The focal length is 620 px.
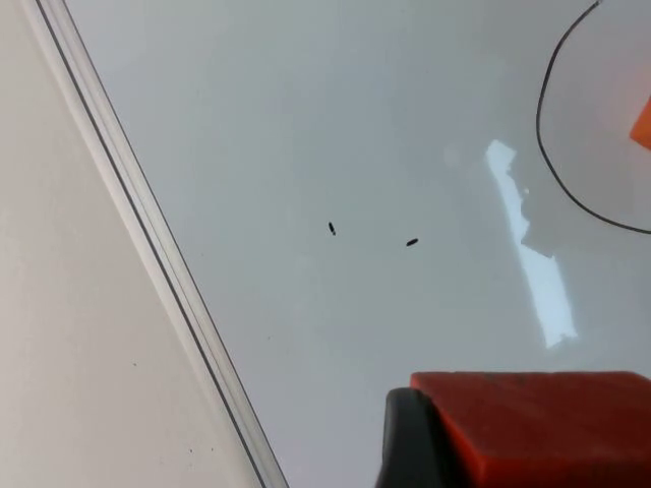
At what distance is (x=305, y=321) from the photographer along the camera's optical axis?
29.7 centimetres

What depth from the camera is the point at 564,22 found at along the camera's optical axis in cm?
29.3

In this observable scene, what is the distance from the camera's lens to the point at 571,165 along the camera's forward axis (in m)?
0.30

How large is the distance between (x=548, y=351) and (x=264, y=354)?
137 mm

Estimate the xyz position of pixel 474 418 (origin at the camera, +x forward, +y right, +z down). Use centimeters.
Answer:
(11.0, 2.5, 2.9)

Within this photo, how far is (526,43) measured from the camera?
0.29 metres

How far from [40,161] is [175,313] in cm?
9.4

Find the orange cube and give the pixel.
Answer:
(643,124)

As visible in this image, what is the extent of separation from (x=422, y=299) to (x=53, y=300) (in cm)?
17.3

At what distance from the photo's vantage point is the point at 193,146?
29.0cm

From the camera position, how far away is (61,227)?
0.29 meters

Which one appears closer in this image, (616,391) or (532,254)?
(616,391)

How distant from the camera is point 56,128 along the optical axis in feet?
0.95

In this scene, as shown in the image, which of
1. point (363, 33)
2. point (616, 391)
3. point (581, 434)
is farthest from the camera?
point (363, 33)

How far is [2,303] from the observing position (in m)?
0.29

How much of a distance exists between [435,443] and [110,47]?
0.26 m

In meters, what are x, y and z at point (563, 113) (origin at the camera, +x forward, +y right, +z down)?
(0.295, 0.110, -0.067)

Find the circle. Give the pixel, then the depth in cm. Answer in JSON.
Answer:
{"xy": [548, 153], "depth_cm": 29.6}

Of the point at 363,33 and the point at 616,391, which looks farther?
the point at 363,33
